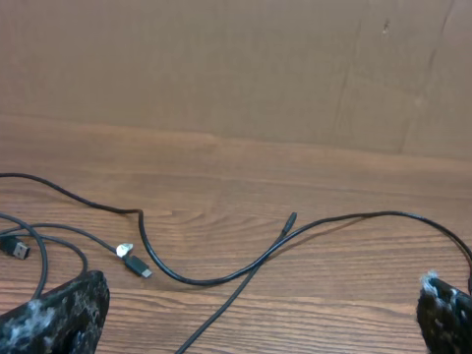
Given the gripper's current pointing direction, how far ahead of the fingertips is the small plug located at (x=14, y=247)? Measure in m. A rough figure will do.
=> Close to 0.17 metres.
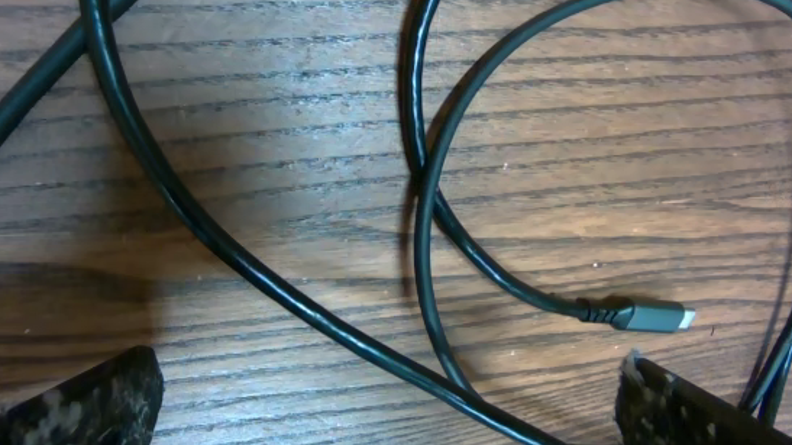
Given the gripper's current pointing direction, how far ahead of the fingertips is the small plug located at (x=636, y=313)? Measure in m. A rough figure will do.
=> Close to 0.05 metres.
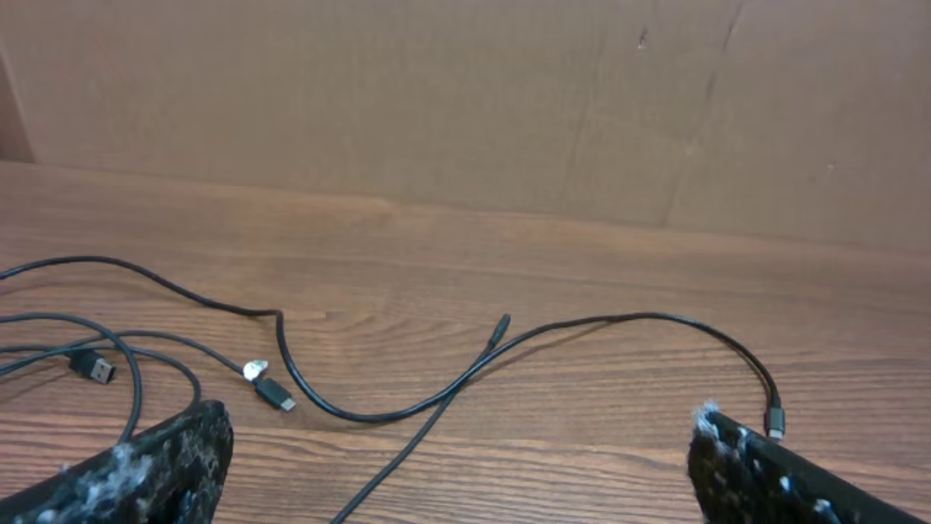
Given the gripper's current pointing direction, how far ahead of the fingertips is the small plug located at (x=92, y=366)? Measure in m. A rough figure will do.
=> Close to 0.17 metres.
